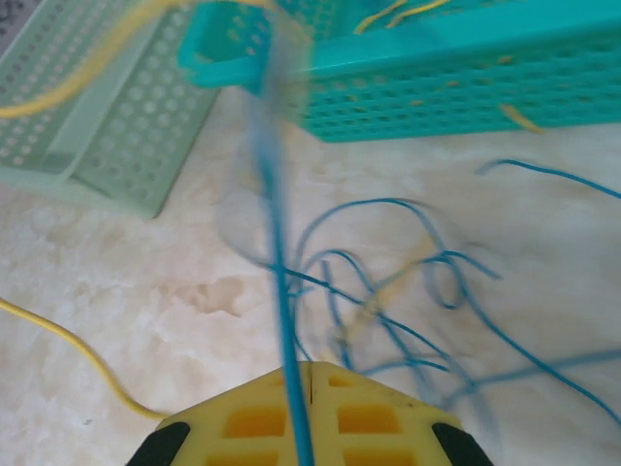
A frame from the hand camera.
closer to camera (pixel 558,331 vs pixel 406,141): pixel 558,331
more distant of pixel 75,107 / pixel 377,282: pixel 75,107
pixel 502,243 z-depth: 20 cm
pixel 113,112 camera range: 26 cm
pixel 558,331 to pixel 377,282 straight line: 9 cm
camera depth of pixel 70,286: 33 cm
